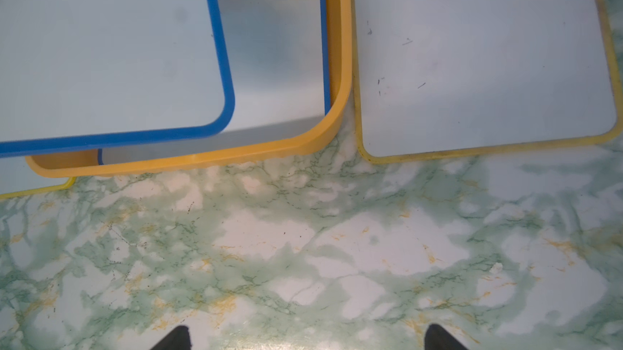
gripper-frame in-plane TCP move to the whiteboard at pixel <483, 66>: right: 16.9 cm and up: 9.3 cm
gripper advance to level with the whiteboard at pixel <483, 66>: 19.1 cm
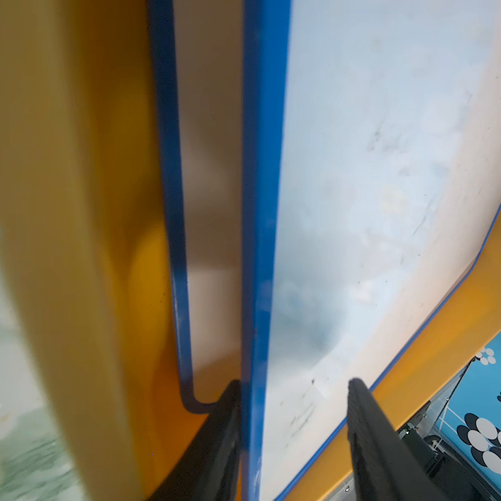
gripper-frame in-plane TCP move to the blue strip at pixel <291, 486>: right: 0.1 cm and down: 7.7 cm
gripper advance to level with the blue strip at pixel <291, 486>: 0.8 cm
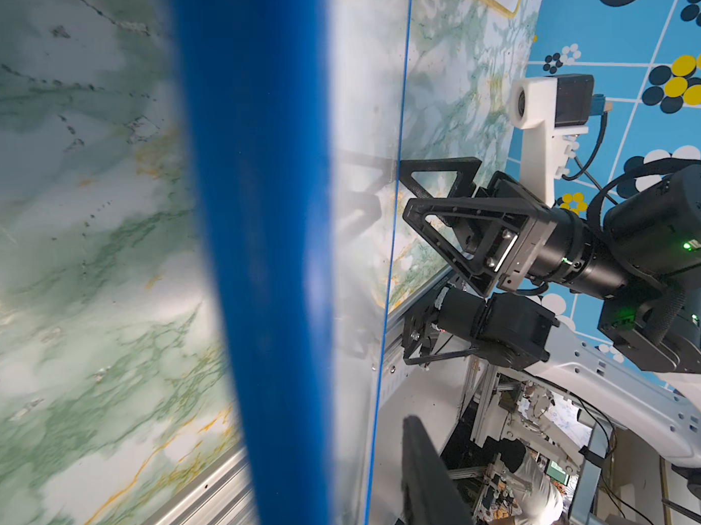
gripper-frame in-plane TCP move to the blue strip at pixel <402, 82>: right: 3.4 cm and up: 7.0 cm
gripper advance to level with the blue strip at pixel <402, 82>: 25.8 cm
